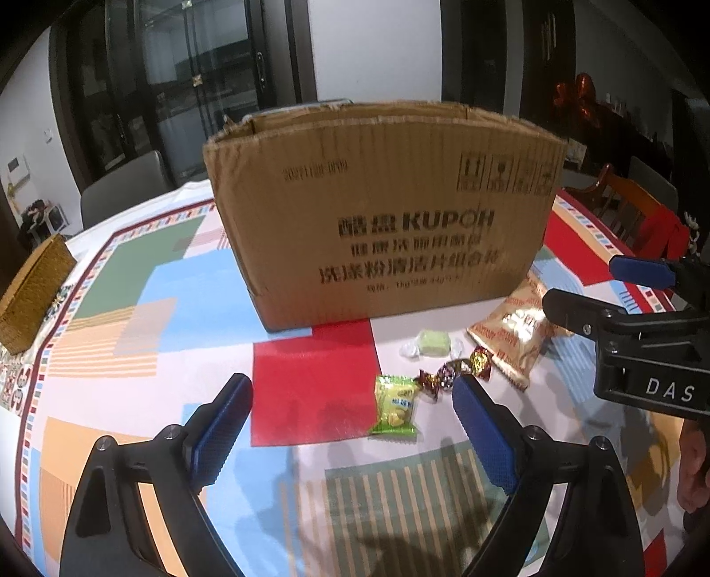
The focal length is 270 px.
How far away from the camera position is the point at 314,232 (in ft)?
0.503

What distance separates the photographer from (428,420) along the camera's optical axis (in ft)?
0.536

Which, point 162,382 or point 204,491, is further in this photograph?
point 162,382

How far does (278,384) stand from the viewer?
0.618 ft

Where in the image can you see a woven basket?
[31,292]

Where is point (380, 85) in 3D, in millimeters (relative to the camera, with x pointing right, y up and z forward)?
(129, 980, 947)

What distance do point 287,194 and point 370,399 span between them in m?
0.139

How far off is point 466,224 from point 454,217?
1.1 cm

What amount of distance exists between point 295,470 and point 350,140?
0.190 metres

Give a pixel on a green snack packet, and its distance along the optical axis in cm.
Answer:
[394,404], 15.9 cm

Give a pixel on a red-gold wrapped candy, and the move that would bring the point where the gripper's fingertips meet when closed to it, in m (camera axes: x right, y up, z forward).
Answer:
(457,368), offset (0.071, -0.010, 0.038)

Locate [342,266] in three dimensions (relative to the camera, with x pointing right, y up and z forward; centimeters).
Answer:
(-0.6, 2.3, 17.4)

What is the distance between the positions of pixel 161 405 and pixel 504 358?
0.270 meters

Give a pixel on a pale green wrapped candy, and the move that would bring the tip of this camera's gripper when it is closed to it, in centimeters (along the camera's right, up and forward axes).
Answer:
(432, 344), offset (6.0, 0.4, 6.2)

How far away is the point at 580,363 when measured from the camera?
17.3 centimetres

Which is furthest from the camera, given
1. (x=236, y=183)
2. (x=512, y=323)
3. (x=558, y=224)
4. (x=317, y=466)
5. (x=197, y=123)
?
(x=197, y=123)

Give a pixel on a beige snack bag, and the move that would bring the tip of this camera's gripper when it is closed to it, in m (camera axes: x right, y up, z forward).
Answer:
(514,323), offset (0.119, 0.019, 0.042)

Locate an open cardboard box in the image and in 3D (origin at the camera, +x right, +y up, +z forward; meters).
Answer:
(381, 208), at (0.017, 0.053, 0.147)

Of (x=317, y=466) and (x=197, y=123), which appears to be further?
(x=197, y=123)

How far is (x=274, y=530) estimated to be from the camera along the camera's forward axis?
11.7cm

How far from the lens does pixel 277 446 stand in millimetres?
156

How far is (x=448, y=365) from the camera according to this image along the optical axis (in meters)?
0.171

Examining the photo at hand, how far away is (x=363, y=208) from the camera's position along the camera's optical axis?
14.6 cm
